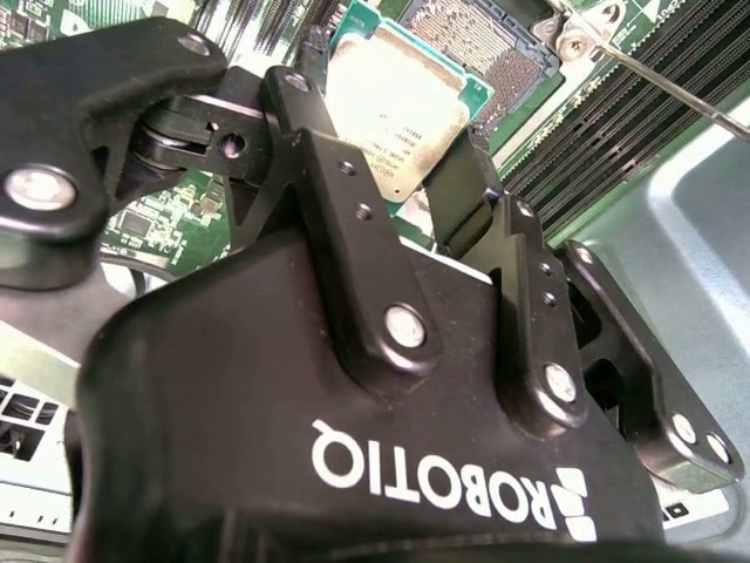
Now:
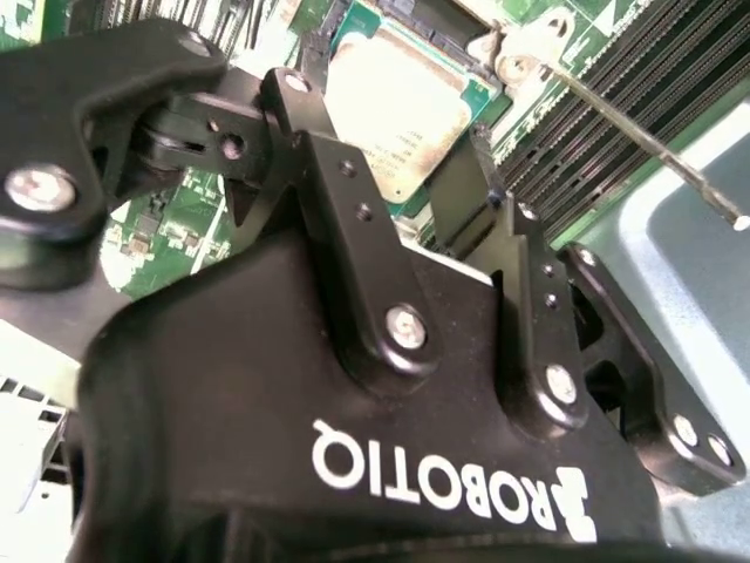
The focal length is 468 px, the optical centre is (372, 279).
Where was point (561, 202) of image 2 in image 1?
[597, 174]
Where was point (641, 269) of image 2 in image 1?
[669, 231]
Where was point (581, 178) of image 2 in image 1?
[619, 151]
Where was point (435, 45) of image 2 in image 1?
[506, 25]
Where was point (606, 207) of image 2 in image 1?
[636, 179]
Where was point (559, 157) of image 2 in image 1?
[601, 131]
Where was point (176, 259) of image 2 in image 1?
hidden
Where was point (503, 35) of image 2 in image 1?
[565, 18]
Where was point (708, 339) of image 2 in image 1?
[732, 286]
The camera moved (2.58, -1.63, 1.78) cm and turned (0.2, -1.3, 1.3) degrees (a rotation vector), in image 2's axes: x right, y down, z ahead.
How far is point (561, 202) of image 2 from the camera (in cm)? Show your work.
Match in image 1: (597, 174)
Lens distortion: small
Without the rotation = (597, 174) rotated by (-0.2, 1.3, -1.3) degrees = (608, 169)
Shift in x = 608 - 561 = 47 px
Pixels from centre = 608 - 372 = 236 px
Depth = (focal length * move right - pixels from centre * move ahead) / shift = (468 * 2.58 - 236 * 1.78) / 47 = (1207.44 - 420.08) / 47 = 787.36 / 47 = 16.8 cm
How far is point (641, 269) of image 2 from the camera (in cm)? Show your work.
Match in image 1: (669, 231)
Lens distortion: small
Without the rotation = (669, 231) rotated by (-0.2, 1.3, -1.3) degrees = (683, 225)
Shift in y = 225 - 269 = -44 px
Pixels from centre = 225 - 279 = -54 px
Depth = (focal length * move down - pixels from centre * move ahead) / shift = (468 * (-1.63) - (-54) * 1.78) / (-44) = (-762.84 - (-96.12)) / (-44) = -666.72 / (-44) = 15.2 cm
